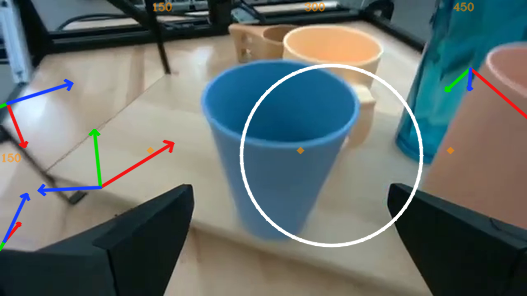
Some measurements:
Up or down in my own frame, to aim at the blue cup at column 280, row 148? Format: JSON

{"estimate": "up"}

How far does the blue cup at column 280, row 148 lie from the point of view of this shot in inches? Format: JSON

{"estimate_in": 4.7}

